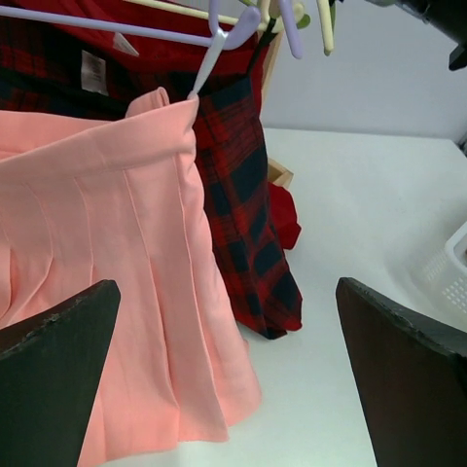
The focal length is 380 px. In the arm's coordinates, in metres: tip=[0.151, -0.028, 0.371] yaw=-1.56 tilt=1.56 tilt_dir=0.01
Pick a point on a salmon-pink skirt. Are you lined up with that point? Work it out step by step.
Salmon-pink skirt: at (63, 243)
Spot straight below the gripper: (171, 452)
Error right in the picture ≈ -0.120 m
Error up in the picture ≈ 0.129 m
Picture right, in the arm's axes = (cos(yaw), sin(yaw)) = (cos(-1.56), sin(-1.56)) = (0.011, -1.000)
Picture up, in the arm's axes = (-sin(yaw), cos(yaw)) = (1.000, 0.011)
Move = error right * picture right + error up * picture up = -0.120 * (0.011, -1.000) + 0.129 * (1.000, 0.011) = (0.128, 0.121) m
New position = tip + move = (0.151, -0.028) + (0.128, 0.121) = (0.279, 0.093) m
Distance to move = sqrt(0.128^2 + 0.121^2) = 0.176 m
Lined up (within 0.02 m)? 0.176 >= 0.02, so no
